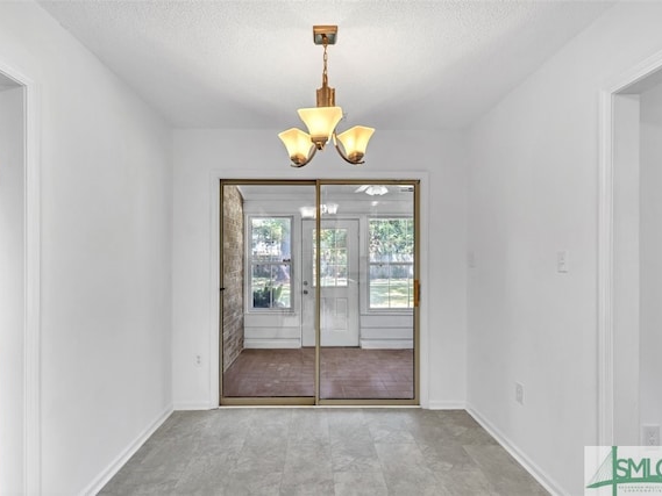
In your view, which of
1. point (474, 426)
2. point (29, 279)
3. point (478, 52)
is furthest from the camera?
point (474, 426)

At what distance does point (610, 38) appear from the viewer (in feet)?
7.18

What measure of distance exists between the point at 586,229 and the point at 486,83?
1.33 m

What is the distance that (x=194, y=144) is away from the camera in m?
4.20

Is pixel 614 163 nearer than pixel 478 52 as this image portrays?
Yes

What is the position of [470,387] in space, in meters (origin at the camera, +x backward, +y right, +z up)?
(-4.12, 1.31, -1.31)

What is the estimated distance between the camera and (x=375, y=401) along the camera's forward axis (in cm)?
426

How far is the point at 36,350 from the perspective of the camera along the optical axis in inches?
82.0

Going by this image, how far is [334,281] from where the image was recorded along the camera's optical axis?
4.37 meters

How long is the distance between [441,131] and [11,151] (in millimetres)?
3460

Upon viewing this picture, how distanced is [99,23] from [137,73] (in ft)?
2.11

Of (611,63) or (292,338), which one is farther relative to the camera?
(292,338)

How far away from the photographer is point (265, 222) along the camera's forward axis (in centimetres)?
437

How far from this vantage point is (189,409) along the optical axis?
413 centimetres

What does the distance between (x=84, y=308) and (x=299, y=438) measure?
6.16 feet

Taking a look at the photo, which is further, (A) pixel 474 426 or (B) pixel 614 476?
(A) pixel 474 426

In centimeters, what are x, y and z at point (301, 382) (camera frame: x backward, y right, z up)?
(-434, -29, -133)

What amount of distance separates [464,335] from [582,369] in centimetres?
187

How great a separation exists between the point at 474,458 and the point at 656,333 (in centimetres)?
145

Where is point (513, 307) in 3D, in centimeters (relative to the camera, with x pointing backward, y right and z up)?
(-322, 134, -43)

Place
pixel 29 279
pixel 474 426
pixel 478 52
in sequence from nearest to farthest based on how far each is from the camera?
pixel 29 279
pixel 478 52
pixel 474 426

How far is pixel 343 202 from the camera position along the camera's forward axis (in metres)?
4.36

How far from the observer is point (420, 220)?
14.1ft
